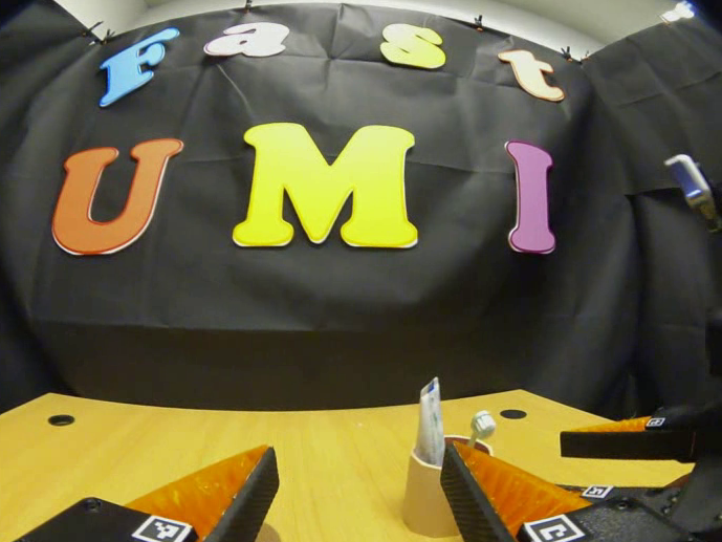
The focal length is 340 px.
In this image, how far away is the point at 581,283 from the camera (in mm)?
709

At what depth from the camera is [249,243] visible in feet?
1.872

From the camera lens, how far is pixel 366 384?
58.3cm

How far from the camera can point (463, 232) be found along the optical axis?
0.655 meters

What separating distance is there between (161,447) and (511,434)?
531mm

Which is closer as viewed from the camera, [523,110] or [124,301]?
[124,301]

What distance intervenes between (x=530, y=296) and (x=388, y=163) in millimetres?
448

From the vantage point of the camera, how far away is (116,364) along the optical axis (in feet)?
1.554

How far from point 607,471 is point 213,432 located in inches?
22.57

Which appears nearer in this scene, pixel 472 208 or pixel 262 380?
pixel 262 380

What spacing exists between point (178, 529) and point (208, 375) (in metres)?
0.527

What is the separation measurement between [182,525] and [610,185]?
3.615 ft

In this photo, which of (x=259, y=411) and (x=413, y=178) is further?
(x=413, y=178)

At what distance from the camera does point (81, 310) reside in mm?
465

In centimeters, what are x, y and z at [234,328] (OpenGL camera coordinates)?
(-21.8, -10.7, -53.8)

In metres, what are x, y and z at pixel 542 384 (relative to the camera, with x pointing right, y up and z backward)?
(0.436, -0.293, -0.674)

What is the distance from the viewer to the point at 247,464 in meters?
0.110

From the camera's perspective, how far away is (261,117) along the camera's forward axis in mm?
616

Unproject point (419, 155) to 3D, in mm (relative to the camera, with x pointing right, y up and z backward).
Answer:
(121, 279, -664)

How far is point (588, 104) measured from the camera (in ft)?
2.510

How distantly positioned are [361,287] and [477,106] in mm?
597
